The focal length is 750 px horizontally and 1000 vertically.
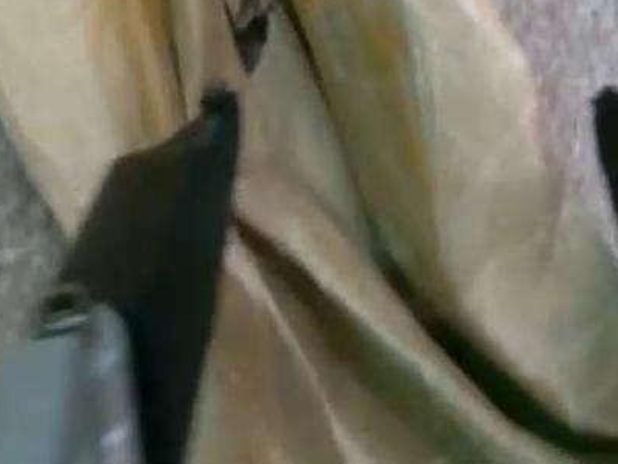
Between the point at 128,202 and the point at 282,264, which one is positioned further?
the point at 282,264

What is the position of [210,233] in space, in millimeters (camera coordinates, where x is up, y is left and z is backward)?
(0, 14, -106)

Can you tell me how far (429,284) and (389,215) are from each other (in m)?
0.01

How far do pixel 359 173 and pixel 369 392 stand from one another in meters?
0.03

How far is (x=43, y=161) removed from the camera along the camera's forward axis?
117 millimetres

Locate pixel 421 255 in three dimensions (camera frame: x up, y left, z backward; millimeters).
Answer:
(-3, -19, -130)

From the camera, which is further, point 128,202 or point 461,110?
point 461,110

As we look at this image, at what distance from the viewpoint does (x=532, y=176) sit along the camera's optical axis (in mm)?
128

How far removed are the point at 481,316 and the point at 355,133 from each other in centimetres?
3.2

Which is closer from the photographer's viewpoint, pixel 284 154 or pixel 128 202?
pixel 128 202

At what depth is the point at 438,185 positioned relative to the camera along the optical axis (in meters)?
0.12

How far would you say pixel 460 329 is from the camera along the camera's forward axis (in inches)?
5.16

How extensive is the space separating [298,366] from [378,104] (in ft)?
0.12

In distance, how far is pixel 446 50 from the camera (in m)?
0.12

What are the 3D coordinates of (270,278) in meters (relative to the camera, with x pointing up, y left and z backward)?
(-0.006, 0.006, -0.131)

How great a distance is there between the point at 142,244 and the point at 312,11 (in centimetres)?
5.2

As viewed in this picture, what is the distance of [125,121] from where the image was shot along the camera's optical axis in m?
0.12

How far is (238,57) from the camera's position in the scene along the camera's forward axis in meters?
0.13

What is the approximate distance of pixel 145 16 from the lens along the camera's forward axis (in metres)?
0.12

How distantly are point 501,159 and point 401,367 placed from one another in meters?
0.03

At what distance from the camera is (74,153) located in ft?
0.38
